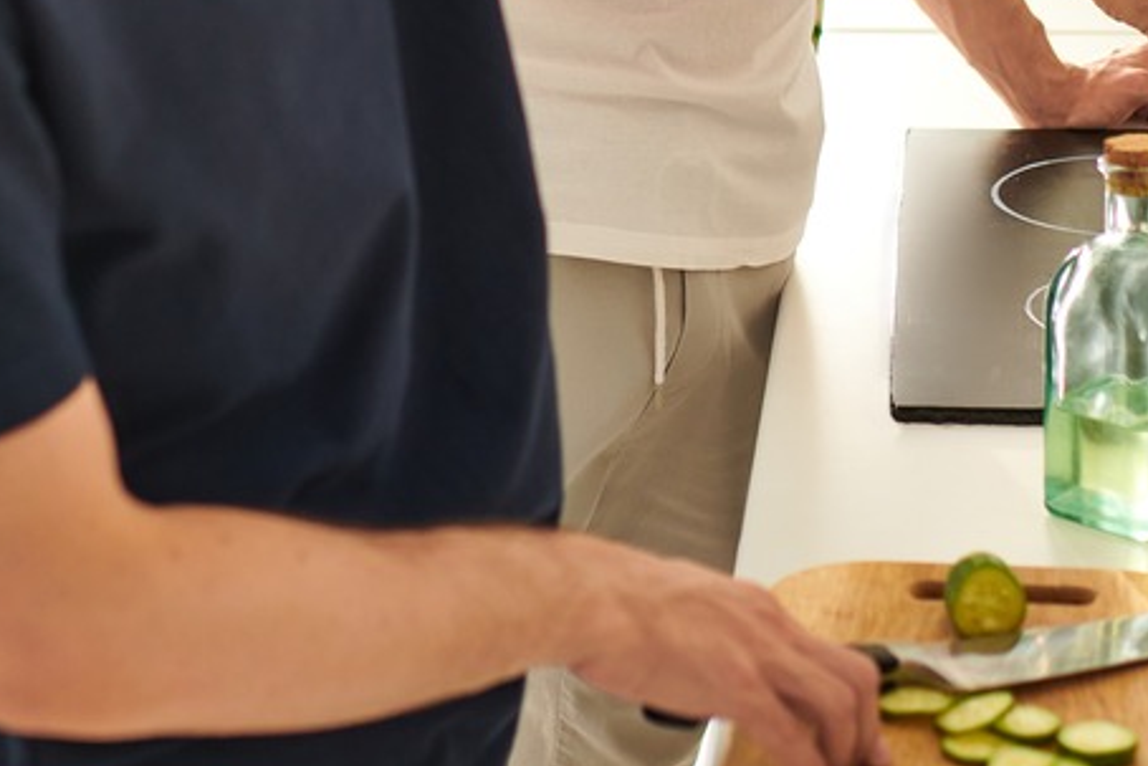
Let me know the depth of the kitchen knife at x=1053, y=650. Measure in meters. Number only.

1.68

In this picture, how far from the camera is the glass bottle in meters? Number only.

1.86

The kitchen knife at x=1053, y=650 from the glass bottle at x=1136, y=362, distance in meters? Number only.

0.24

